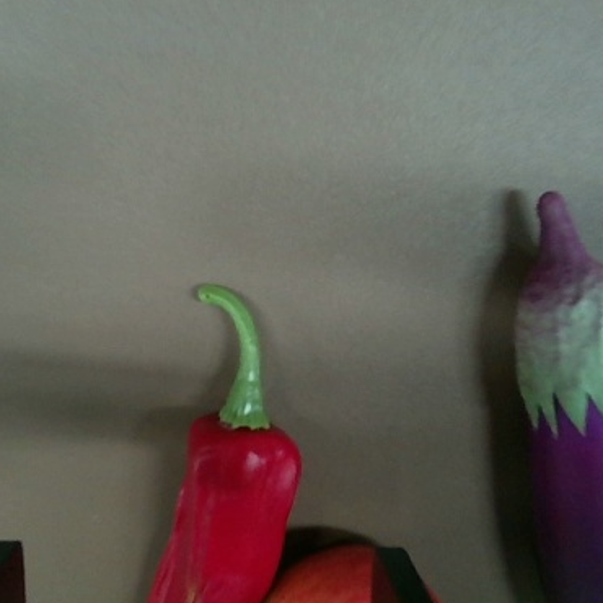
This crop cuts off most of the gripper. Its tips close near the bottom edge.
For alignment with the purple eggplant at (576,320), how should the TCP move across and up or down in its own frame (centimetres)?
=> To center the purple eggplant at (576,320) on the tool axis, the gripper moves 11.6 centimetres to the right and 6.8 centimetres up.
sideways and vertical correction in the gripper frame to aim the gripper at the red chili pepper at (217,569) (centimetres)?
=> The gripper should go 0.3 centimetres to the right and 2.1 centimetres down.
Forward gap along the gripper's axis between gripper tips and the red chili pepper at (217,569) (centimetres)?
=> That'd be 5.6 centimetres.
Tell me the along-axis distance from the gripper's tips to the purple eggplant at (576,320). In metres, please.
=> 0.039 metres.
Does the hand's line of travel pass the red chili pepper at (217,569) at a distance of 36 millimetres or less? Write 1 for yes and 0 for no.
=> 1
